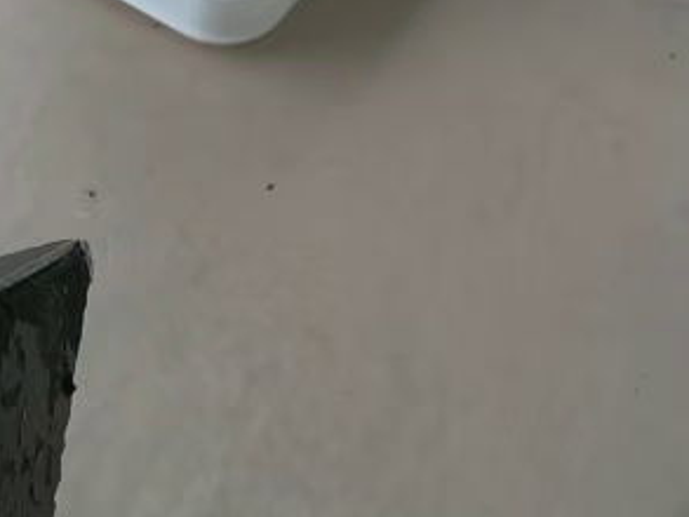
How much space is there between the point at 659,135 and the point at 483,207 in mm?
59

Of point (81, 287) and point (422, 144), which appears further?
point (422, 144)

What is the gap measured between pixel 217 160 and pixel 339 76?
1.67 inches

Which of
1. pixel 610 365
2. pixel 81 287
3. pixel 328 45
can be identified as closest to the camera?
pixel 81 287

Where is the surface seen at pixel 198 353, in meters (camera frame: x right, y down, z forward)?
(-0.028, 0.018, 0.180)

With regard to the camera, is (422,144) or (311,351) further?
(422,144)

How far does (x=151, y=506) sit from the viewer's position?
0.162 m

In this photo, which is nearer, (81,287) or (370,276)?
(81,287)

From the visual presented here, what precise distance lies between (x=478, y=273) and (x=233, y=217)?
5.4cm

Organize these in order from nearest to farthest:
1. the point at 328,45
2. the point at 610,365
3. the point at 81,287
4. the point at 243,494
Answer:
the point at 81,287, the point at 243,494, the point at 610,365, the point at 328,45

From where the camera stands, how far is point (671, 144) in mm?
239

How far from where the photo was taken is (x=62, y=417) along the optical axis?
3.73 inches

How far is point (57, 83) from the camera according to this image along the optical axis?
0.213 metres

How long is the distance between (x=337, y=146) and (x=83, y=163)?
58mm

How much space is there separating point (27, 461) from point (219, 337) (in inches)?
3.91

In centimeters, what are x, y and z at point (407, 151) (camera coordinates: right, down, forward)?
(1.5, -2.5, 22.0)

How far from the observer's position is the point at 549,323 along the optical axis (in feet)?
0.655

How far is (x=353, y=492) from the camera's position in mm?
170

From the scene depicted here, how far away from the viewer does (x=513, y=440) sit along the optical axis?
18.2cm

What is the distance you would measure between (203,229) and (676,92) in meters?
0.137

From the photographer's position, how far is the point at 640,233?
0.219 metres

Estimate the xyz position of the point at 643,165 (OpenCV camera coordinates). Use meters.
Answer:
(0.075, -0.023, 0.232)

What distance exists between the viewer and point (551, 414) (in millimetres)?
187
